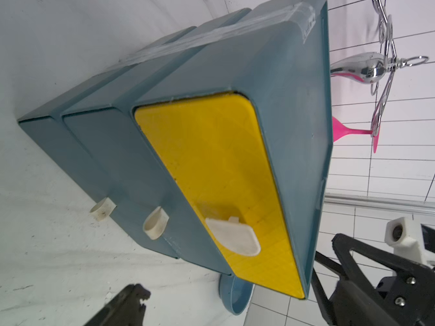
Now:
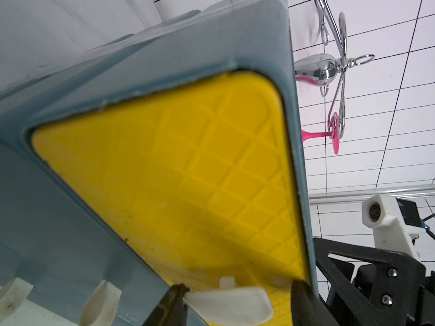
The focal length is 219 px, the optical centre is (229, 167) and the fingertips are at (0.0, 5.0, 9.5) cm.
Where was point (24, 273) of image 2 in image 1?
[112, 195]
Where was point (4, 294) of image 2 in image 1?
[100, 205]
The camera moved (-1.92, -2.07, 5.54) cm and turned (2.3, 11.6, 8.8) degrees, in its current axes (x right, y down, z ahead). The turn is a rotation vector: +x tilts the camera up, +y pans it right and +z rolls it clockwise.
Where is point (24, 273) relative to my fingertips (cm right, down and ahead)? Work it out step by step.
In image 1: (112, 195)
Lens distortion: small, but non-square pixels can throw off triangulation
Estimated depth ≈ 13.5 cm
Right of the camera ≈ -12.8 cm
Down from the camera ≈ 6.1 cm
Offset = (right, down, depth) - fingertips = (-12.8, 6.1, 13.5) - (0.0, 5.0, 9.5) = (-12.8, 1.1, 4.0) cm
Between the fingers? no
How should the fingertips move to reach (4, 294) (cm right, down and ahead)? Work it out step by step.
In image 1: (100, 205)
Lens distortion: small, but non-square pixels can throw off triangulation
Estimated depth ≈ 13.7 cm
Right of the camera ≈ -14.3 cm
Down from the camera ≈ 7.5 cm
Offset = (right, down, depth) - fingertips = (-14.3, 7.5, 13.7) - (0.0, 5.0, 9.5) = (-14.3, 2.5, 4.2) cm
Between the fingers? no
